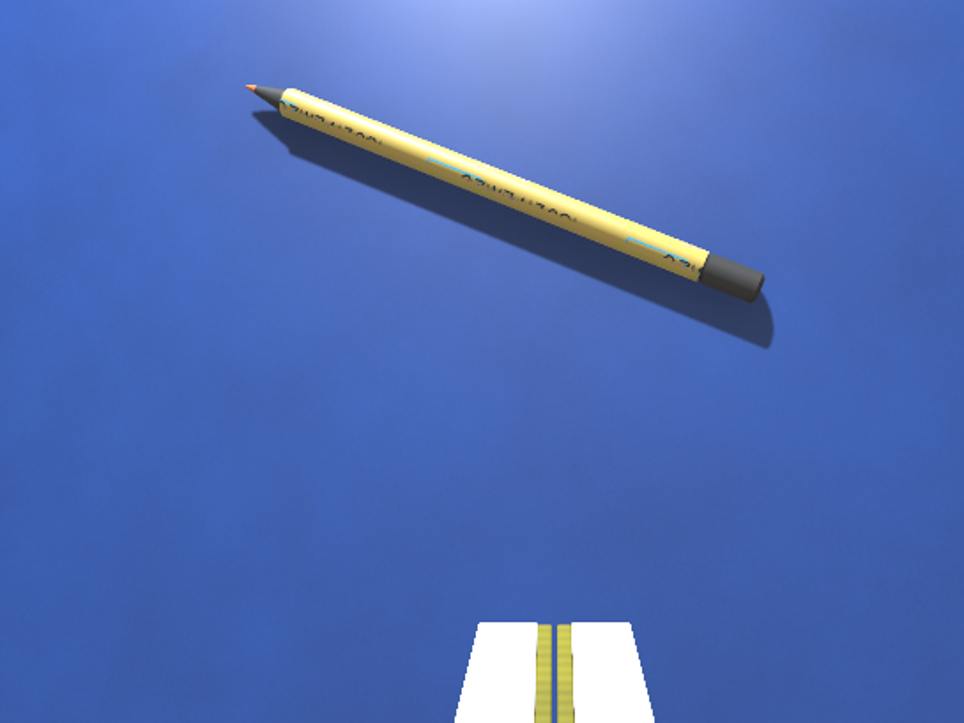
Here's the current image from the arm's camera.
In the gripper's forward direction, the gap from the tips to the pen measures 12 centimeters.
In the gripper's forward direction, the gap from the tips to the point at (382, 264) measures 12 centimeters.
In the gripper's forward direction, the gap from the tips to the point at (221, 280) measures 12 centimeters.
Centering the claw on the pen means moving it 1 centimeter left and 5 centimeters up.
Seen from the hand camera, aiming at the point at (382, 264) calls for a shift up.
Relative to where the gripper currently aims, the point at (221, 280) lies 9 centimeters left and 3 centimeters up.
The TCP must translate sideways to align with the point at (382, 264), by 4 centimeters left.
